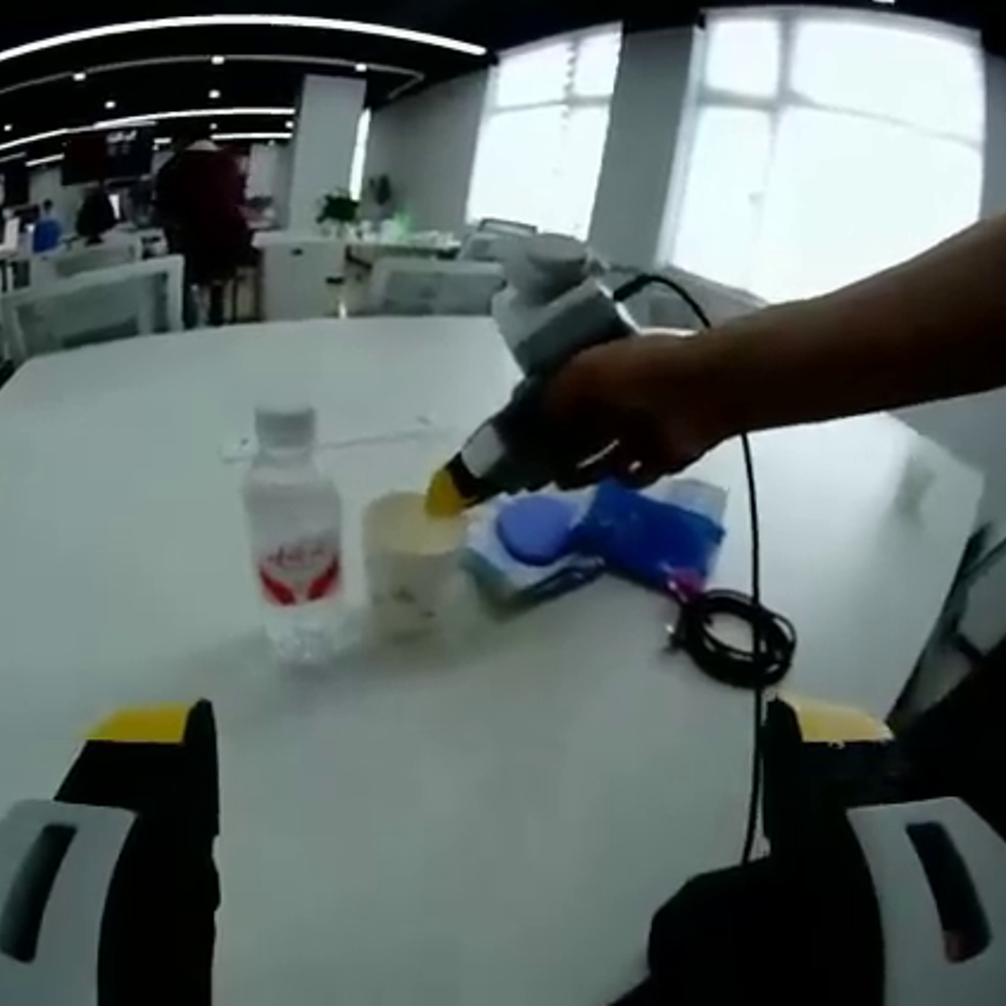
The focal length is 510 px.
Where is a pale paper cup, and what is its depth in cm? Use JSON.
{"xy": [412, 548], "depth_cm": 31.4}
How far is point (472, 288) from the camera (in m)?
1.242
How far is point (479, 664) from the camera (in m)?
0.324
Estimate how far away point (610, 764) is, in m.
0.266
